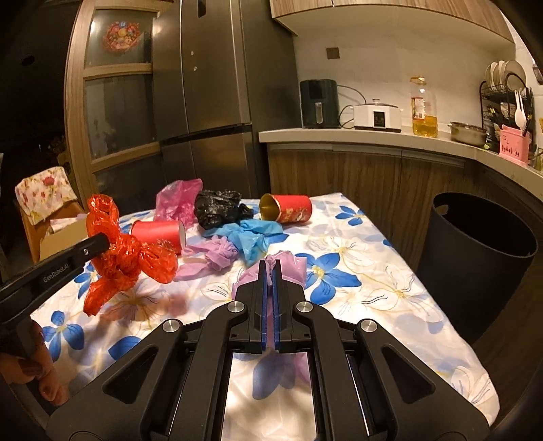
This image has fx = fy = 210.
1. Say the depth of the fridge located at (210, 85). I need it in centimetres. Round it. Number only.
80
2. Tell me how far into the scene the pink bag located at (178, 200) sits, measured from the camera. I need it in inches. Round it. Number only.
15
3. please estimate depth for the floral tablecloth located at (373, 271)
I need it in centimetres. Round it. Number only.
24
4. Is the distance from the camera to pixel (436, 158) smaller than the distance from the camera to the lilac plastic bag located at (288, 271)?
No.
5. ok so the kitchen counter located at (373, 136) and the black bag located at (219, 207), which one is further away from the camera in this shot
kitchen counter
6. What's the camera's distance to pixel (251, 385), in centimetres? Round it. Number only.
13
